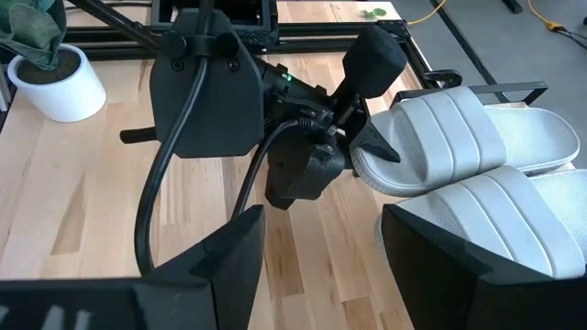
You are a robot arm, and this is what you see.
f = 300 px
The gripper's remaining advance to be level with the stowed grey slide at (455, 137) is 16 centimeters.
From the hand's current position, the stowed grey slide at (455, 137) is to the right.
